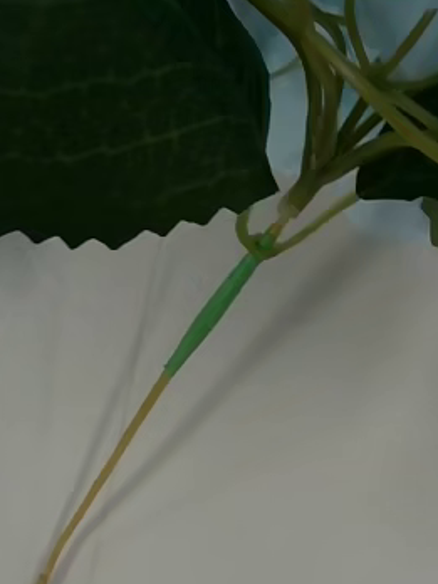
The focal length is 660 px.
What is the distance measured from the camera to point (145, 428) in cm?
21.3

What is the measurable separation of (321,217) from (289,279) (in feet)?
0.073

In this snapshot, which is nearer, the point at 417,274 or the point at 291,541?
the point at 417,274

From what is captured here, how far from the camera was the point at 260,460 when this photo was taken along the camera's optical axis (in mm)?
202

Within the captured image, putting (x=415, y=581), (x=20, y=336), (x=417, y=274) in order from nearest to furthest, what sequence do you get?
(x=417, y=274) → (x=415, y=581) → (x=20, y=336)

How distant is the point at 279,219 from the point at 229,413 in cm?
6.4

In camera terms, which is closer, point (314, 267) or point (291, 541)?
point (314, 267)

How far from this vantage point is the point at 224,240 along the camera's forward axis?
0.617 ft

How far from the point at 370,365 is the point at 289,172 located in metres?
0.057

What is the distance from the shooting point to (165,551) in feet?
0.732

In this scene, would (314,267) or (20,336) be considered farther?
(20,336)

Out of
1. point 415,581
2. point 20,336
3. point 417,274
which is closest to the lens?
point 417,274

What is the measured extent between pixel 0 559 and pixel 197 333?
0.137 metres

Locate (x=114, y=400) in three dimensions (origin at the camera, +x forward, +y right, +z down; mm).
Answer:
(214, -34, 36)

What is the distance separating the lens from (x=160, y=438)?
0.212m

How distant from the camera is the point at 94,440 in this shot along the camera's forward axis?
8.69 inches

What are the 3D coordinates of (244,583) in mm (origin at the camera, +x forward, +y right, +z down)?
(215, 9, 100)

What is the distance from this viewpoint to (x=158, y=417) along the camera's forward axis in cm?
21.0

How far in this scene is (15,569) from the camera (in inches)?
9.86

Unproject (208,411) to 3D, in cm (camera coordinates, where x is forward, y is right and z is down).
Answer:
(20.3, -0.3, 3.8)

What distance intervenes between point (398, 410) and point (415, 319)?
27 millimetres

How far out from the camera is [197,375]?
0.202 metres

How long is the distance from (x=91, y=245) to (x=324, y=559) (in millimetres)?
123
